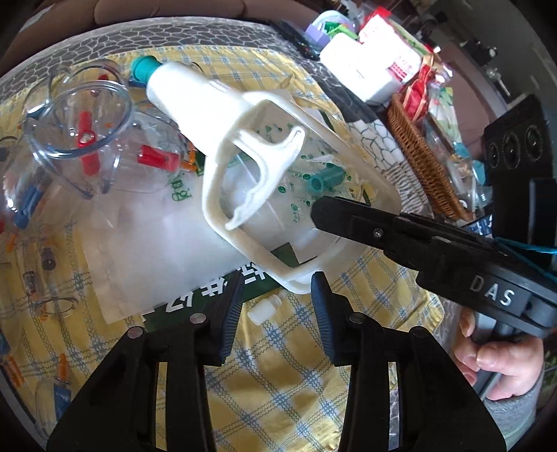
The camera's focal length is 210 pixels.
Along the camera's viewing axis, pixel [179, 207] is 13 cm out.
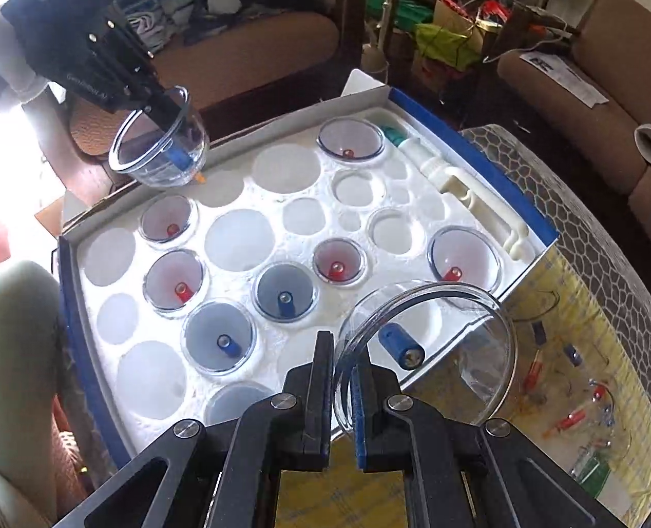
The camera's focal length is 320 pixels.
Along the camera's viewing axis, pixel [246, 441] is 6 cm out.
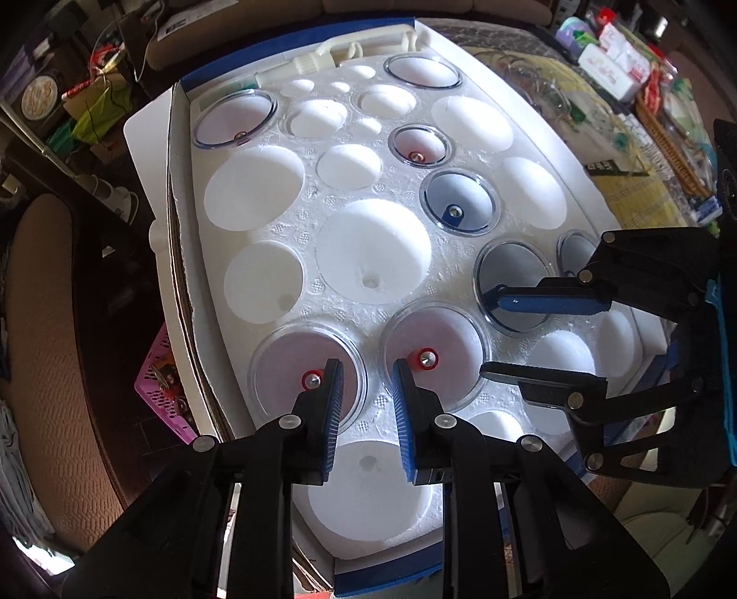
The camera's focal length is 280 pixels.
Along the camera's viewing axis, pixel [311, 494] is 12 cm out.
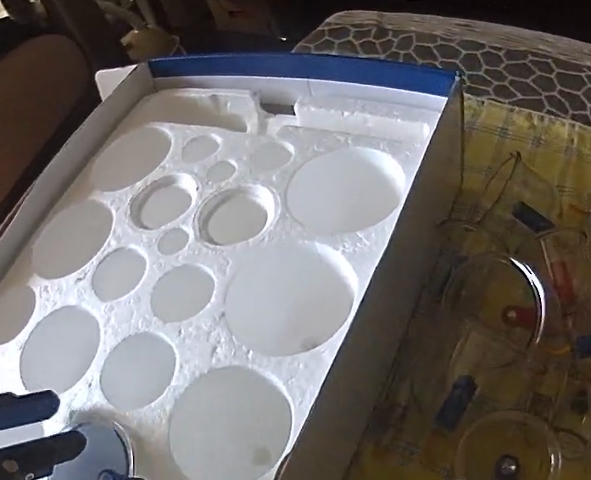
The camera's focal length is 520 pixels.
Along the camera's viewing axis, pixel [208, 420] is 22 cm out.
